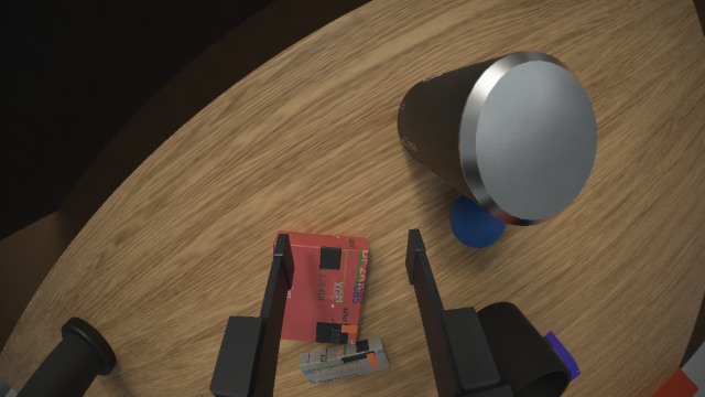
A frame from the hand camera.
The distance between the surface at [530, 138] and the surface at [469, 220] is 10.8 cm.
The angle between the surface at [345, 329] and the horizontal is 0 degrees.
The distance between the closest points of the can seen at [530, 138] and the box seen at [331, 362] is 16.0 cm.
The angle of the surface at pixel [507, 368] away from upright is 1 degree.
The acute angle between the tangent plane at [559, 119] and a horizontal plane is 0 degrees.
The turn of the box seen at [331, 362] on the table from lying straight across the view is 17 degrees.
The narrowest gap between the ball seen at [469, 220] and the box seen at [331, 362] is 11.7 cm.
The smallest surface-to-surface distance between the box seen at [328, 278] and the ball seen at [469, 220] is 6.1 cm.
